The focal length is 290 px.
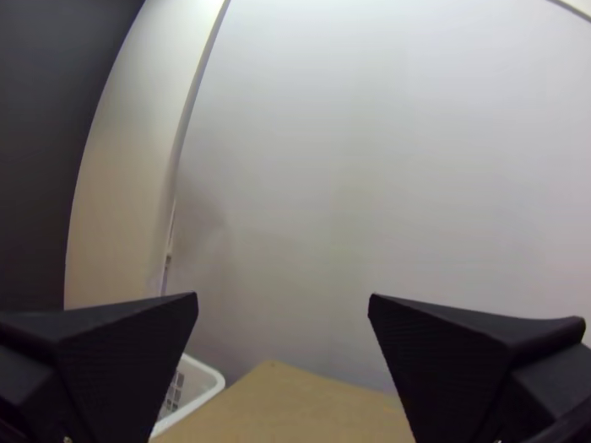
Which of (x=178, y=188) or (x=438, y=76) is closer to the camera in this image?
(x=438, y=76)

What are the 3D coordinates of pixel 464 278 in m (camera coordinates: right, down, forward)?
(0.384, 0.125, 0.570)

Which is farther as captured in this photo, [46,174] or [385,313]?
[46,174]

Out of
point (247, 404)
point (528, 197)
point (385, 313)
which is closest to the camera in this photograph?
point (385, 313)

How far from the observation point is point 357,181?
0.66 m

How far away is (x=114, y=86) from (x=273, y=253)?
0.98 m

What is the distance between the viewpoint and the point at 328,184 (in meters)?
0.68

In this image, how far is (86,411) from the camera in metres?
0.04

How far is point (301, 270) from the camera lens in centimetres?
67.9

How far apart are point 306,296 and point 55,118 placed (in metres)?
1.15

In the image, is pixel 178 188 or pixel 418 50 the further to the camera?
pixel 178 188

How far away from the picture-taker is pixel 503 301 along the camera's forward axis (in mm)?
533

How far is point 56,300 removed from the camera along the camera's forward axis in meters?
0.92

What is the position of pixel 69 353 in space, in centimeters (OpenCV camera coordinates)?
(-4.3, 2.5, 3.9)

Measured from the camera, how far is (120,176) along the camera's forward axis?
870mm

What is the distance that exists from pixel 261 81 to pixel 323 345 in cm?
71.8

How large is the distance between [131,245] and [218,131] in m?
0.45

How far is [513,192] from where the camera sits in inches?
21.44

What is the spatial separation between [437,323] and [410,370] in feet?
0.07

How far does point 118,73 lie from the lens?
951mm

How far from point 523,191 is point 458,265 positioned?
25.1 cm

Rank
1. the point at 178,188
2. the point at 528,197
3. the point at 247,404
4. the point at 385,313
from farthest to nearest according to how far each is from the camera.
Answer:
the point at 178,188
the point at 528,197
the point at 247,404
the point at 385,313

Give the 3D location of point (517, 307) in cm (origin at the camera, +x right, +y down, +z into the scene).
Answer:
(53.0, 19.8, 51.9)
